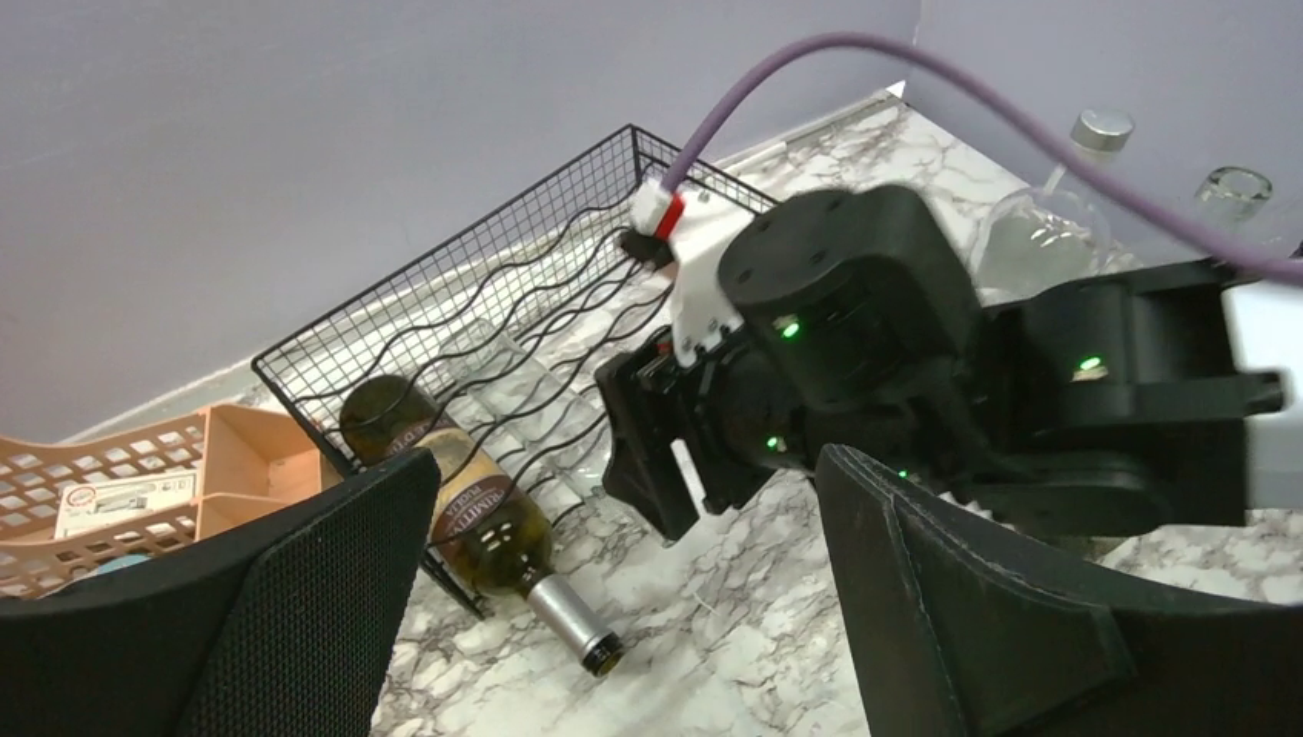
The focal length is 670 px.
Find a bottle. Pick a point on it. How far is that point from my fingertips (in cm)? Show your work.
Where the fingertips would meet: pixel (624, 461), depth ≈ 14.9 cm
Bottle: pixel (490, 528), depth ≈ 44.9 cm
Forward = object depth − fingertip depth = 44.9 − 14.9 = 30.0 cm
Right of the fingertips ≈ -10.5 cm
Down from the fingertips ≈ 8.4 cm
Total distance = √(forward² + right² + down²) = √(30.0² + (-10.5)² + 8.4²) = 32.9 cm
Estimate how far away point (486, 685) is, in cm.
46.1
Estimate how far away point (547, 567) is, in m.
0.457
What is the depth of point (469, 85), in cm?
58.2
